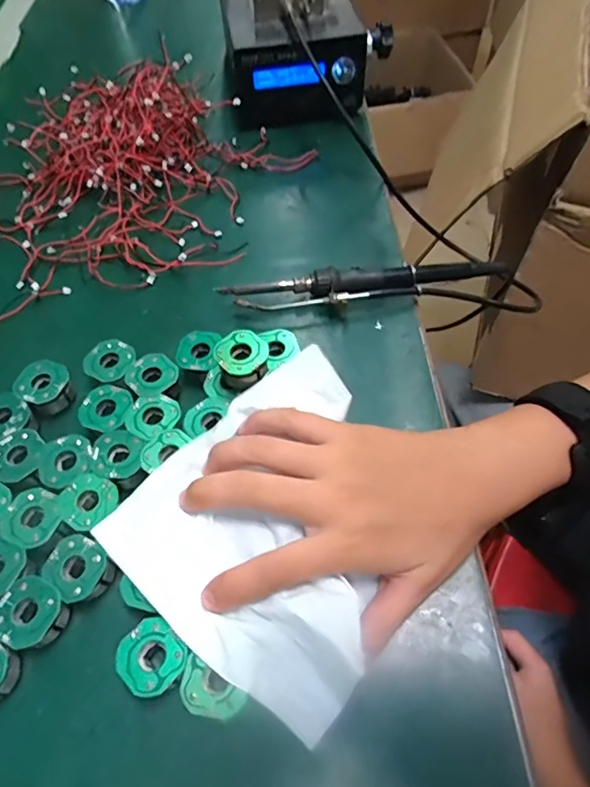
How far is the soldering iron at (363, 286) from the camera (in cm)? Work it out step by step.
Edges: (234, 299), (502, 266)
Actual size across the line of sight: about 19.5 cm
Size in the image = sqrt((502 - 234)^2 + (299 - 266)^2) = 270 px
Focal length: about 510 px
Depth = focal length * actual size / size in the image = 510 * 19.5 / 270 = 36.8 cm
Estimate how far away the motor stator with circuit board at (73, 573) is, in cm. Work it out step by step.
Edges: (56, 544), (102, 593)
Actual size across the line of sight: about 3.5 cm
Size in the image = sqrt((102 - 56)^2 + (593 - 544)^2) = 67 px
Depth = focal length * actual size / size in the image = 510 * 3.5 / 67 = 26.6 cm
